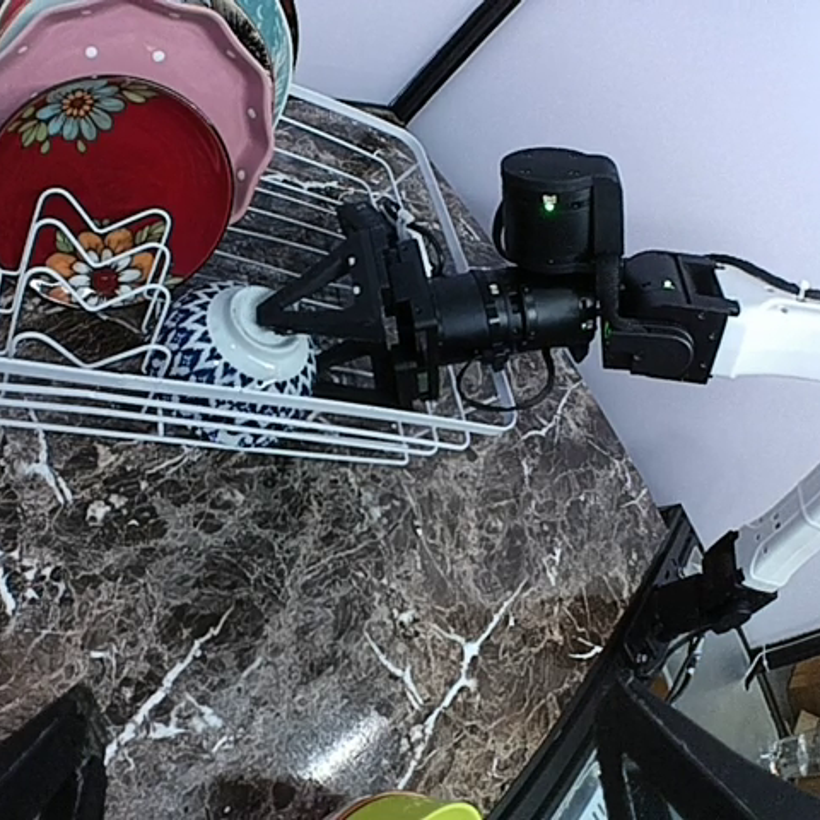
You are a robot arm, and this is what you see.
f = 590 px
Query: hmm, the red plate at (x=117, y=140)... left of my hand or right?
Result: Left.
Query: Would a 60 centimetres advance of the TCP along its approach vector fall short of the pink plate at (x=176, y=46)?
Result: No.
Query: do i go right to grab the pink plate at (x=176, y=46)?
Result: No.
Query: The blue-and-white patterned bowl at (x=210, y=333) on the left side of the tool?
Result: Yes.
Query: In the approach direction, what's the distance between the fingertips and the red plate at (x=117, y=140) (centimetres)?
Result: 27.3 centimetres.
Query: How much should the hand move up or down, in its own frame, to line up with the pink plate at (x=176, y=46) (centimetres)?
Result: Up 16.6 centimetres.
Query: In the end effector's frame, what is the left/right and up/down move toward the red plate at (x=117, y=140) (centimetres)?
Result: Left 13.2 centimetres, then up 10.9 centimetres.
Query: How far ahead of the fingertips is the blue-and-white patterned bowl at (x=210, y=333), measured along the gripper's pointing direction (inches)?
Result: 10.3 inches.
